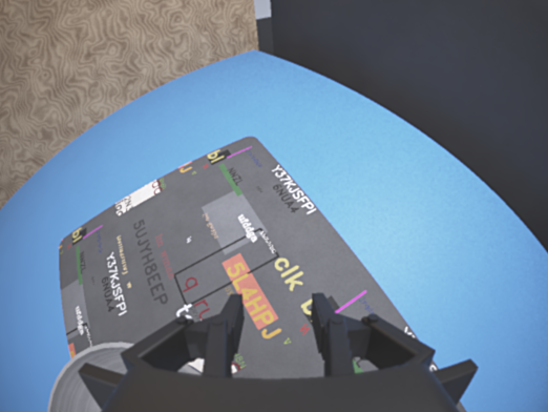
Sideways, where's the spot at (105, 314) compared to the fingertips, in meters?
0.165 m left, approximately.
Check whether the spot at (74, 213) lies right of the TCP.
No
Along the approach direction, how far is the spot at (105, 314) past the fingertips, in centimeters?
I'd say 5.5 cm.
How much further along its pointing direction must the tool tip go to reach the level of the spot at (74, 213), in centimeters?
Estimated 14.4 cm.
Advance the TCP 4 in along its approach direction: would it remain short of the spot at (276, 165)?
Yes
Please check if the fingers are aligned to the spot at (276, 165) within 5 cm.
No
